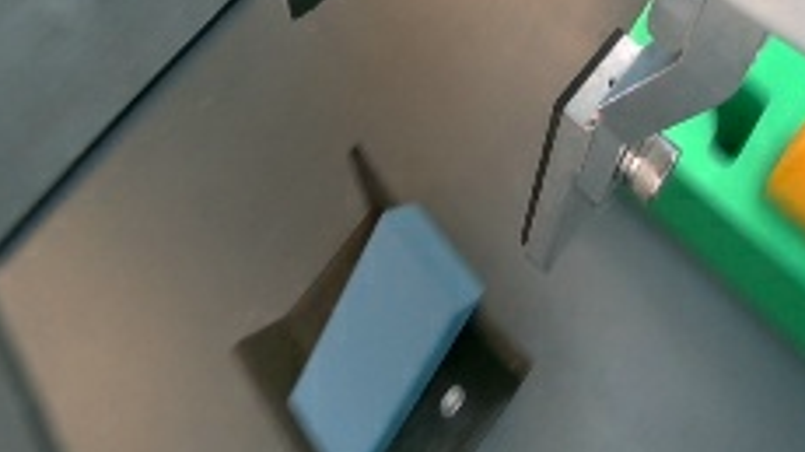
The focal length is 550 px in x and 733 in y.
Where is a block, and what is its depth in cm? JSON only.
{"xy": [411, 296], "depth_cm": 24.8}
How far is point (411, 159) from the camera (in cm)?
35.8
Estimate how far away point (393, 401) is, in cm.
25.7
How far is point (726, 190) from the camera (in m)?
0.279
